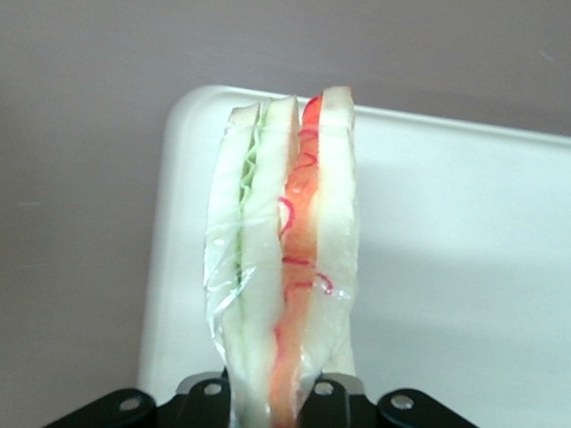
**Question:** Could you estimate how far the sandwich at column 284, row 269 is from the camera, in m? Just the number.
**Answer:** 0.132

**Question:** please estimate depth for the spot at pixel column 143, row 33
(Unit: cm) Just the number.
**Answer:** 31.3

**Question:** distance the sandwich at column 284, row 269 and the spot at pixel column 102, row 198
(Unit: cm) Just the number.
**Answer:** 23.1

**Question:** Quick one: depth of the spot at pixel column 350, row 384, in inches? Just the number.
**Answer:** 4.9

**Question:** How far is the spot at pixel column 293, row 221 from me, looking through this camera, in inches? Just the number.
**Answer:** 5.4

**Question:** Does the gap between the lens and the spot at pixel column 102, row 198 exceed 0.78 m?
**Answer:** No

